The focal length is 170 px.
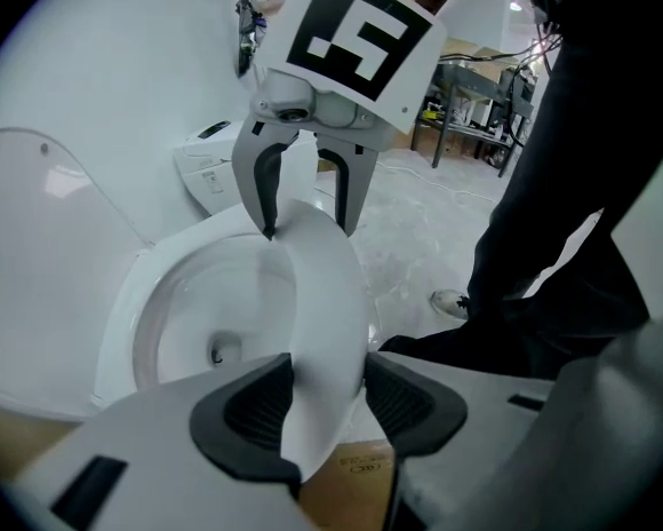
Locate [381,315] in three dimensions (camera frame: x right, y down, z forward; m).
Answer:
(0.186, 0.185, 0.616)

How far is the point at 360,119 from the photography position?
98 millimetres

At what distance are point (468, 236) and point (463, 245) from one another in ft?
0.330

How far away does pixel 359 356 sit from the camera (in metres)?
0.112

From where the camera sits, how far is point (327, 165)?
1237 millimetres

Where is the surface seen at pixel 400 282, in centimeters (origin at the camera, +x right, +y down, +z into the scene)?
(29.0, 6.8, 69.3)

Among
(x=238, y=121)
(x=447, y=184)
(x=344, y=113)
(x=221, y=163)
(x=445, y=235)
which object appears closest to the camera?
(x=344, y=113)

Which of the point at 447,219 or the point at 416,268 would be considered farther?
the point at 447,219

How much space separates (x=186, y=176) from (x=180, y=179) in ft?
0.301

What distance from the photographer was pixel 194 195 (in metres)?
0.669

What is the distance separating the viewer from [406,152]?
5.013ft

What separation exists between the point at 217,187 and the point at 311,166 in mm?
421

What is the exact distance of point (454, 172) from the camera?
1321 millimetres

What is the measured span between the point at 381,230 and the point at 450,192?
30.40 inches

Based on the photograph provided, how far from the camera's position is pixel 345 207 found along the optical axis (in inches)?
5.75

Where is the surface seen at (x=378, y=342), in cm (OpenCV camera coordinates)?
(16.7, 27.0, 56.1)

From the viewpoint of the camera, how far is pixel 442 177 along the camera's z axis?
1235 mm

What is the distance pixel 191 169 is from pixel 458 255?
130.3 centimetres

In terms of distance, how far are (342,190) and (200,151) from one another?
74.4cm

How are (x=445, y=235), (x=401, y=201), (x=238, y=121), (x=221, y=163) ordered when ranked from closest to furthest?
1. (x=221, y=163)
2. (x=238, y=121)
3. (x=445, y=235)
4. (x=401, y=201)

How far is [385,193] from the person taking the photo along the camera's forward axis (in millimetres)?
1064

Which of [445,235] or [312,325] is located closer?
[312,325]
